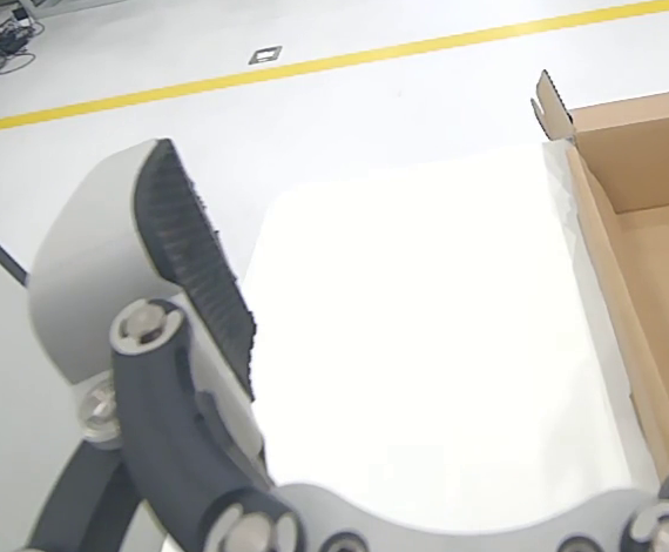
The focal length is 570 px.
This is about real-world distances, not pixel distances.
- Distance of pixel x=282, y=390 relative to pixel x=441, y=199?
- 18.0 centimeters
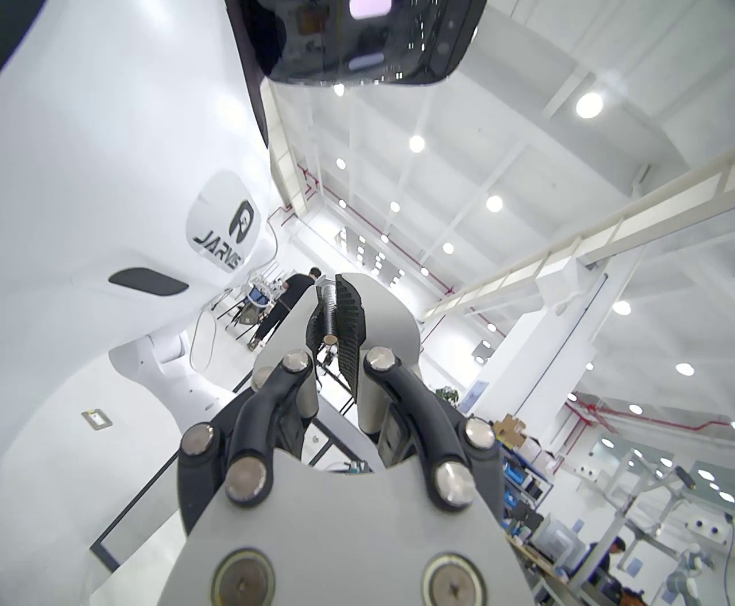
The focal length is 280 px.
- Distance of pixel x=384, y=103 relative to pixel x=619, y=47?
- 318.2 centimeters
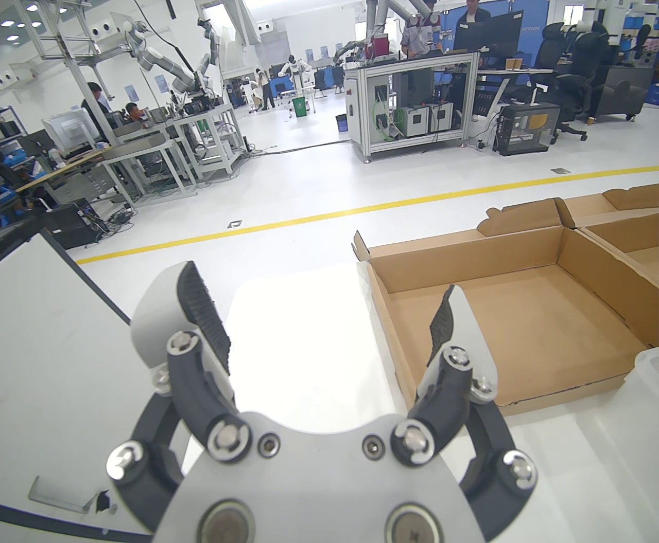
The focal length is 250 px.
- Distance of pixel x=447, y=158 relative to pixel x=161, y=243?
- 303.5 centimeters
